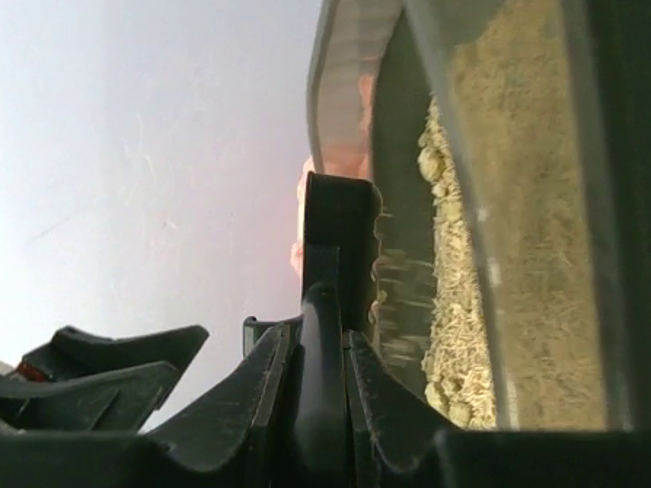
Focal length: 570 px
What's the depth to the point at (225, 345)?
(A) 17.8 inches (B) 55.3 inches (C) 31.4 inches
C
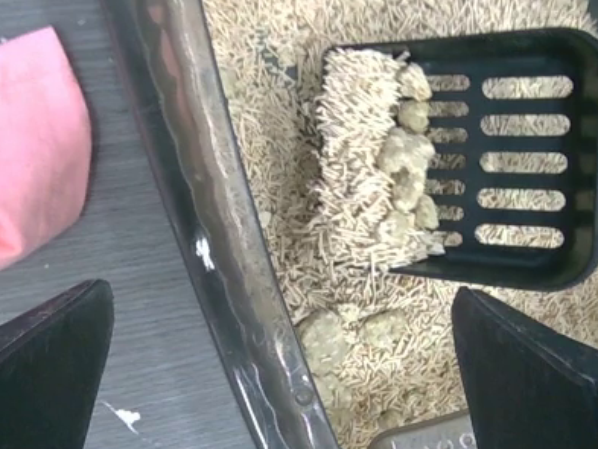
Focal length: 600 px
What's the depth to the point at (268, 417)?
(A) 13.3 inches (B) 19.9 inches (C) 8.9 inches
C
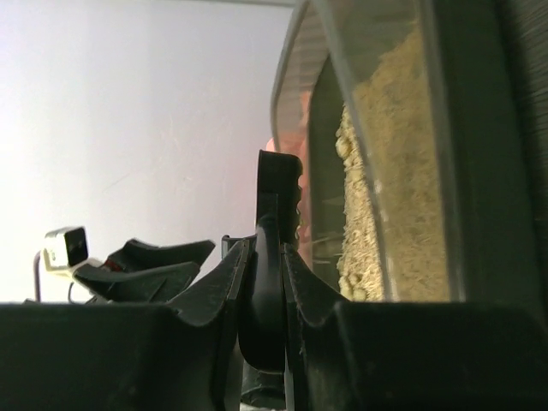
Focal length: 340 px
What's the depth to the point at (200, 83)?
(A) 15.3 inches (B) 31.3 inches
B
